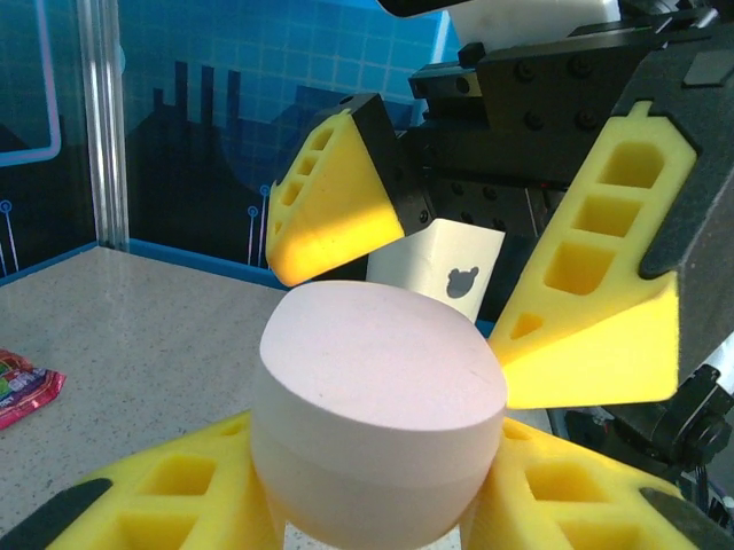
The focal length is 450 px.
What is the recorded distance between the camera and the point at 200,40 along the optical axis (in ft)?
2.147

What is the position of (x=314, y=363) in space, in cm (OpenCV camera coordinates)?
(-0.7, 1.3, 6.3)

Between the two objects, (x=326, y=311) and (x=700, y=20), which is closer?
(x=326, y=311)

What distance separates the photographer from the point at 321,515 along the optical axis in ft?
0.199

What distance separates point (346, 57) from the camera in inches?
24.64

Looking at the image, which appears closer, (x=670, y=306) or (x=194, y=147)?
(x=670, y=306)

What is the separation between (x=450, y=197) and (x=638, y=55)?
92mm

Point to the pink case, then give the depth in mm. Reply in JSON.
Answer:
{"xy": [379, 401], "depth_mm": 56}

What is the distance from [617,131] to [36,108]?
29.82 inches

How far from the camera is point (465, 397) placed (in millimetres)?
62

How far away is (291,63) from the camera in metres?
0.642

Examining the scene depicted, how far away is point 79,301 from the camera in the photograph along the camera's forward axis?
572 mm

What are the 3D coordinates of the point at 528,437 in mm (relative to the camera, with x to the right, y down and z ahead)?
(27, 28, 75)

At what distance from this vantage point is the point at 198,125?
70.2cm

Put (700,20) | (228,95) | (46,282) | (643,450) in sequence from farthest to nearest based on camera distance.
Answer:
(228,95)
(46,282)
(643,450)
(700,20)

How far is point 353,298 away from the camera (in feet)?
0.290

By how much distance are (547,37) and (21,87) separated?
704 millimetres

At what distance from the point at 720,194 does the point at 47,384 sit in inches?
19.46
